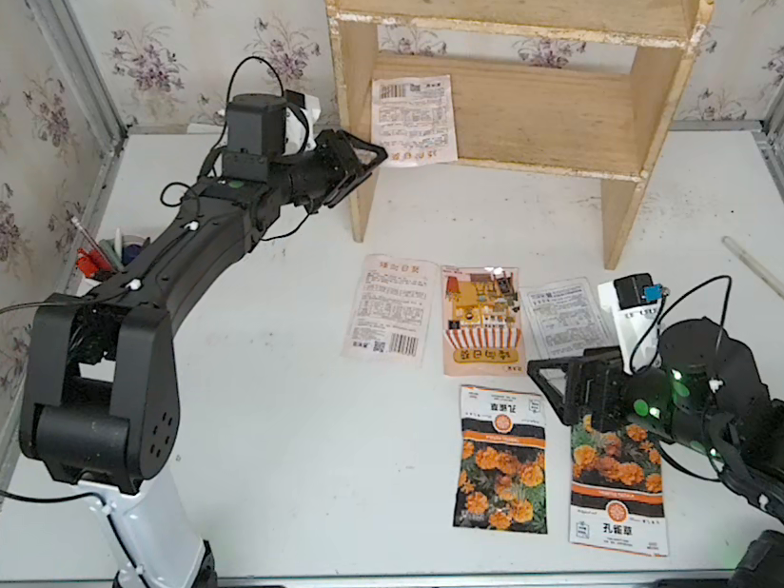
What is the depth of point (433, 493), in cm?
83.9
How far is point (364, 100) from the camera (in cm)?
96.0
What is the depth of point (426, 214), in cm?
110.6
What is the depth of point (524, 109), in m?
0.962
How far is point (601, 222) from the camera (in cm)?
110.9
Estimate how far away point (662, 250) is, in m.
1.085
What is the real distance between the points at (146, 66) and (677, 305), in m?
0.932
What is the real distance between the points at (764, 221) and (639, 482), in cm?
50.3
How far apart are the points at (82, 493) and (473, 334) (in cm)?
55.6
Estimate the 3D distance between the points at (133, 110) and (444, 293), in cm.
65.4
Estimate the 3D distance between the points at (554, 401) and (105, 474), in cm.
40.0
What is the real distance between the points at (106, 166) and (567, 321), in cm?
84.3
